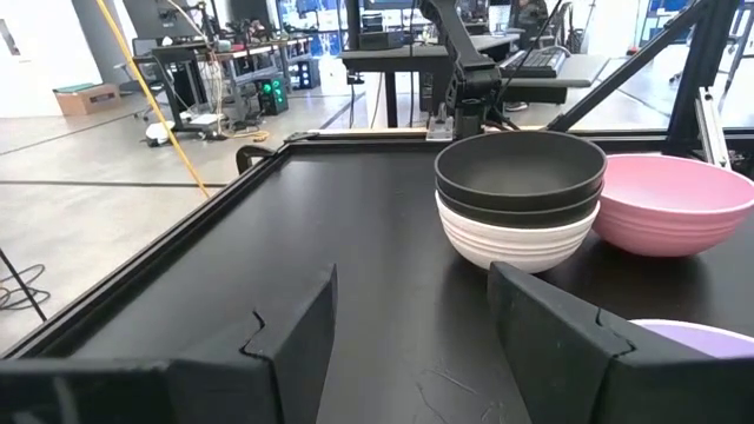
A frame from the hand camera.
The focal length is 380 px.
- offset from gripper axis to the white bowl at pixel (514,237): right 9.6 centimetres, down 6.4 centimetres
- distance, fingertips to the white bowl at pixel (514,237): 21.6 centimetres
